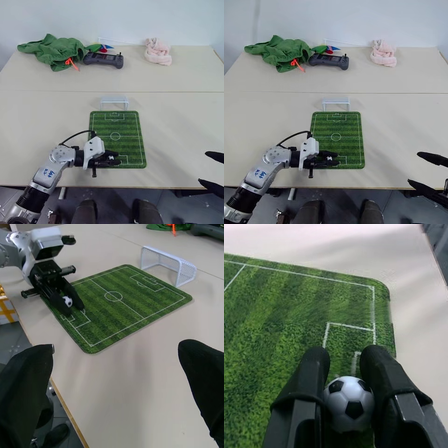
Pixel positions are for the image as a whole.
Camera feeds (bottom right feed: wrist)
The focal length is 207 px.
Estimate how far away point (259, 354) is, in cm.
10.9
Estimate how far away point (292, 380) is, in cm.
7.1
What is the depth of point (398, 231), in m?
0.240
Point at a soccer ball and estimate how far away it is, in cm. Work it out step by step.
Pixel: (348, 403)
Endpoints: (342, 376), (357, 430)
Size in pixels = √((357 − 342)² + (430 − 376)²) = 56 px
Real size ≈ 2.2 cm
Distance = focal length × real size ÷ size in pixels = 207 × 2.2 ÷ 56 = 8.1 cm
